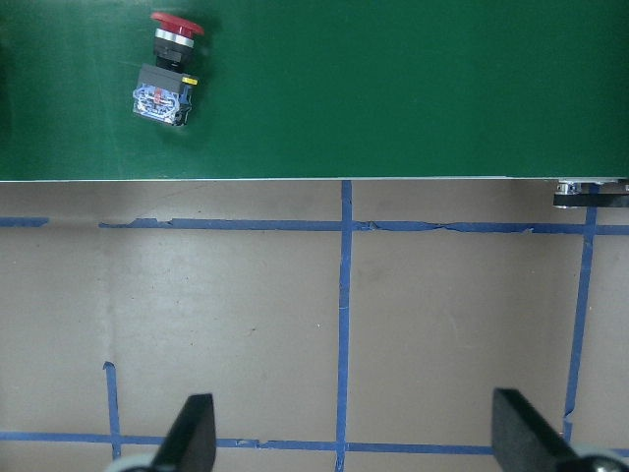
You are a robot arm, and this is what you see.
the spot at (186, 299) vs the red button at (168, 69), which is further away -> It would be the spot at (186, 299).
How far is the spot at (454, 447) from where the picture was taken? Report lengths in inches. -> Somewhere near 19.2 inches.
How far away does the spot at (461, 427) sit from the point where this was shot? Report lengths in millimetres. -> Depth: 485 millimetres.
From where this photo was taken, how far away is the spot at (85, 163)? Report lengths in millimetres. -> About 377 millimetres.
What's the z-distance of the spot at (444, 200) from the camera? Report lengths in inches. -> 17.7 inches from the camera.
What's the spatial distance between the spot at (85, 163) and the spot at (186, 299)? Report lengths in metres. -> Straight line: 0.167 metres.
